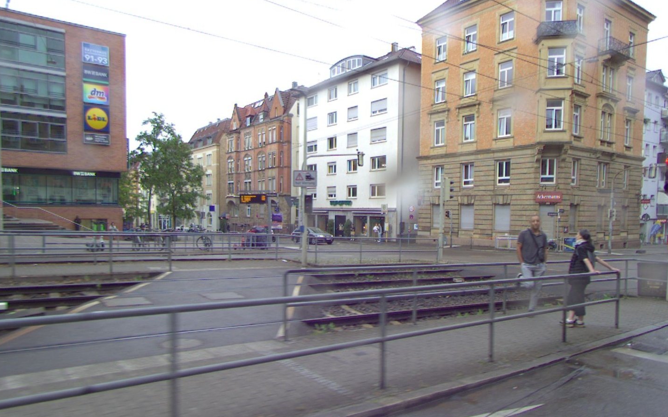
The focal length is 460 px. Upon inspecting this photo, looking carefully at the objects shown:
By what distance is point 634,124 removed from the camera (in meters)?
42.7

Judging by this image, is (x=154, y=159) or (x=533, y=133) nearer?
(x=533, y=133)

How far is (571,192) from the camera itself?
3583 centimetres

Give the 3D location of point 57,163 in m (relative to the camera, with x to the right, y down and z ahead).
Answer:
(-22.25, -3.48, 36.29)

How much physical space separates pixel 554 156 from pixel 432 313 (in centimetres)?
3016

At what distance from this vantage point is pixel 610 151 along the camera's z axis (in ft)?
129

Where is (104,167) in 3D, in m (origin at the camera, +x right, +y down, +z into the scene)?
(-20.23, -3.46, 39.82)

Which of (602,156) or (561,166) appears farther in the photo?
(602,156)

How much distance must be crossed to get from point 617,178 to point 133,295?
142 feet

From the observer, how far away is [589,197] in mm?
37761

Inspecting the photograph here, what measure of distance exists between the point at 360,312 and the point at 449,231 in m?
34.0

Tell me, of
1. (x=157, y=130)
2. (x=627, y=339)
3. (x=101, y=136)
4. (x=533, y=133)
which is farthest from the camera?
(x=157, y=130)

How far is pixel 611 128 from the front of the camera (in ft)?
131

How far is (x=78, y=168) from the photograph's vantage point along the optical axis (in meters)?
38.7

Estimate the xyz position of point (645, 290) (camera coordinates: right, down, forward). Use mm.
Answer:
(7441, 1887, 11302)

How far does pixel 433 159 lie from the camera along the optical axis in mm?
42135

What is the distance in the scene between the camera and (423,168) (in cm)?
4312

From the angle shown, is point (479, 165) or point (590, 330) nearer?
point (590, 330)

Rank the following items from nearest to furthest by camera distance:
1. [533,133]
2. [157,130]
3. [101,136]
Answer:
[533,133], [101,136], [157,130]

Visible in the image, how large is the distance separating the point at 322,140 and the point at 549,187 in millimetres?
27672

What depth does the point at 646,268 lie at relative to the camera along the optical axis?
11286mm

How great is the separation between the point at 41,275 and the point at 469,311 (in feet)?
30.1

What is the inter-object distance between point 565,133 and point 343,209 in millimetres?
24531
